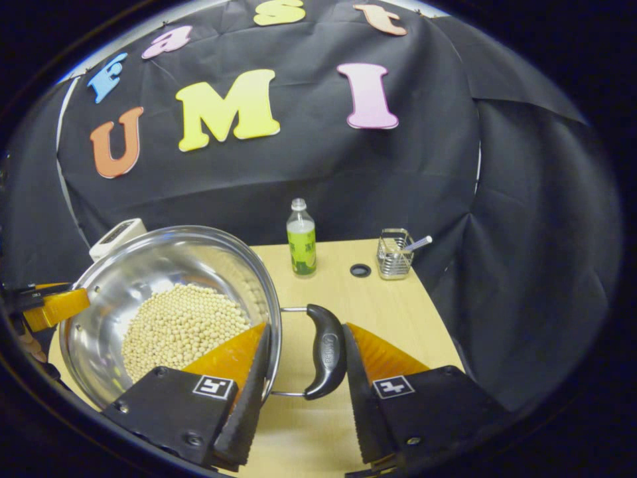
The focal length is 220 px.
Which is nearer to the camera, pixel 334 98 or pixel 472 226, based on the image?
pixel 334 98

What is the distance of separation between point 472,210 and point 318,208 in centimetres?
65.5

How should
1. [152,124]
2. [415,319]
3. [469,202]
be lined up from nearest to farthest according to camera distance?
[415,319] → [152,124] → [469,202]

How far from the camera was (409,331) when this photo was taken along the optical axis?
36.3cm

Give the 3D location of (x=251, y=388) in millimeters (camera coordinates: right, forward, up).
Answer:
(-26, 65, -71)

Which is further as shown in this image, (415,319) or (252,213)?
(252,213)

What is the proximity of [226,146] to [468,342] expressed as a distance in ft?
4.498

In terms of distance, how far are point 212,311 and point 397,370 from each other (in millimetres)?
192

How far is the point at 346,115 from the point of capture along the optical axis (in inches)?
22.79

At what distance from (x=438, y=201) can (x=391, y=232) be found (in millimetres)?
371

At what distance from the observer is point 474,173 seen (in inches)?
26.13

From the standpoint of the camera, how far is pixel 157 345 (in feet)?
0.482

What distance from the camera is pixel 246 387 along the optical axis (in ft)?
0.212

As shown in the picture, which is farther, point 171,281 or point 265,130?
point 265,130

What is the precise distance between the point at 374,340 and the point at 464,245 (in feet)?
3.061

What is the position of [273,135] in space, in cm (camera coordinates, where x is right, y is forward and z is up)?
(-13.8, 60.6, 38.3)

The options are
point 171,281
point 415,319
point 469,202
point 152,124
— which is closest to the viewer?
point 171,281

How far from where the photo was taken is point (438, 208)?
752mm

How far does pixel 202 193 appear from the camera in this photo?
66.0 cm

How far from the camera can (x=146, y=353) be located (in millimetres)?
135

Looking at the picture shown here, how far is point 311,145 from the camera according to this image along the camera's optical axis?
62.6 centimetres

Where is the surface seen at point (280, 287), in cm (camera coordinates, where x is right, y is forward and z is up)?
(-9.1, 49.5, -13.3)

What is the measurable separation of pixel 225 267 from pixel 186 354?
0.112 m
